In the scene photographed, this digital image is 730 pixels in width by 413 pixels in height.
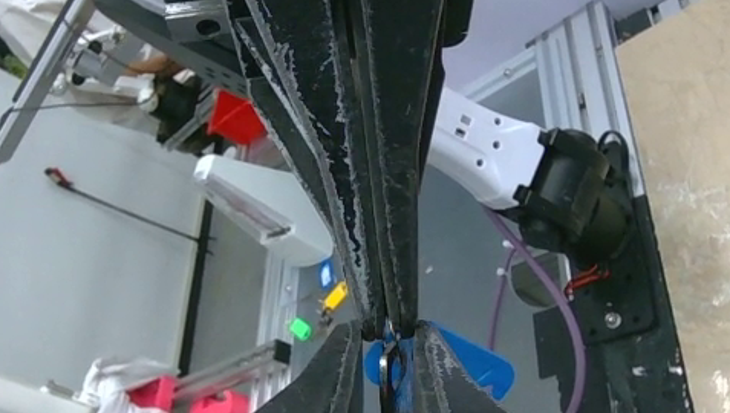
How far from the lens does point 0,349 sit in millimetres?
2322

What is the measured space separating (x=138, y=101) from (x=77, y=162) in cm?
138.7

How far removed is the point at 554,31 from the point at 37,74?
79.9 centimetres

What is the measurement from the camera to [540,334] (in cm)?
61.2

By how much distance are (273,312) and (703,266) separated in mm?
607

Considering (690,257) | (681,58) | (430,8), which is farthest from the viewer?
(681,58)

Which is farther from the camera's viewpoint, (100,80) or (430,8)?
(100,80)

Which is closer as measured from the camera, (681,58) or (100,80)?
(681,58)

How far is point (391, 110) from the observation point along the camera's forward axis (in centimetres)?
12.6

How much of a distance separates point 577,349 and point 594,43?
0.357 metres

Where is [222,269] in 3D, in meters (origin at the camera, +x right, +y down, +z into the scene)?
(-0.620, 0.282, 2.933)

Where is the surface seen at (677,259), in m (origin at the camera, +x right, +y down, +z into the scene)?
(0.268, 0.045, 0.554)

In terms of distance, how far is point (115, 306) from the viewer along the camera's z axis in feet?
8.798

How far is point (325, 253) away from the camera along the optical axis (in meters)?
0.918

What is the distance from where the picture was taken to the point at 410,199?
131 millimetres

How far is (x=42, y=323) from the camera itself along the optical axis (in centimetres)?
245.8

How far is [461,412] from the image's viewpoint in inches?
3.57
